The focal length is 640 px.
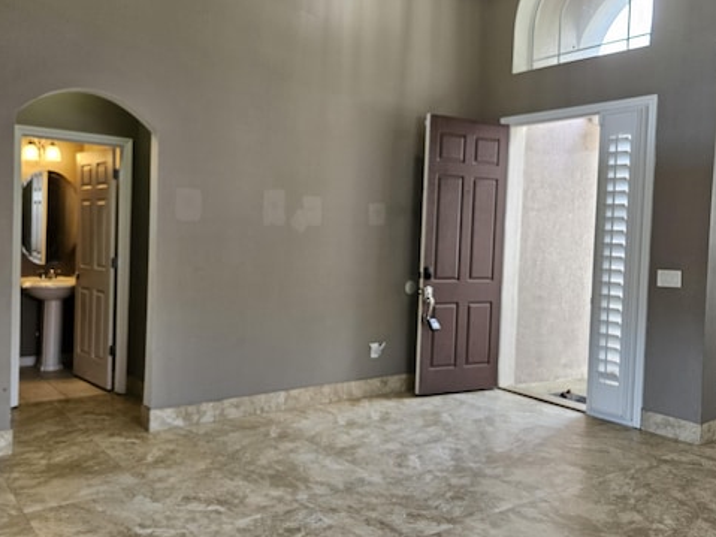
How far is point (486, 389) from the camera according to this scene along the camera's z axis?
19.5ft

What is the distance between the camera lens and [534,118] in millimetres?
5675

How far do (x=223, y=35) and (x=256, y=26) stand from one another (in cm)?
29

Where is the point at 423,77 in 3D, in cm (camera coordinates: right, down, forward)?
(58, -170, 571)

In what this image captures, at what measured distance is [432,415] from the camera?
5.03 m

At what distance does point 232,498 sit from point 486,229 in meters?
3.45

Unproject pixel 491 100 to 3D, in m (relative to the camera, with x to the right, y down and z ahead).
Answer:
(1.23, -1.56, 6.03)

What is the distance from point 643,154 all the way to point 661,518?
266 cm

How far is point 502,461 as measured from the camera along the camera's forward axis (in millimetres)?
4079

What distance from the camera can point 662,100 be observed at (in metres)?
4.79

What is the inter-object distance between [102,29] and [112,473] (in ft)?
8.89

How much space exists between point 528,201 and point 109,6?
405cm

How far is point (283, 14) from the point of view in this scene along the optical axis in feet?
15.6

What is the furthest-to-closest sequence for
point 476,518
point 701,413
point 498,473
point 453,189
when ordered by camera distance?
point 453,189
point 701,413
point 498,473
point 476,518

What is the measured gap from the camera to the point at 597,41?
5465 millimetres

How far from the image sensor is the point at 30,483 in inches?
131

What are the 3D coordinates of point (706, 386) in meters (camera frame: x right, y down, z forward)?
(2.44, 0.83, 4.67)

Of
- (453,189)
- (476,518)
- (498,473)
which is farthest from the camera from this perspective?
(453,189)

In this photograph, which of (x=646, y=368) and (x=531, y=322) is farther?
(x=531, y=322)

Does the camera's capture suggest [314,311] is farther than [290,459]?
Yes

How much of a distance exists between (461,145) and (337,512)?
3429mm

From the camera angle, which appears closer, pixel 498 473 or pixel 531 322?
pixel 498 473

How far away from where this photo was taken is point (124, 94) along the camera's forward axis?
13.3 ft
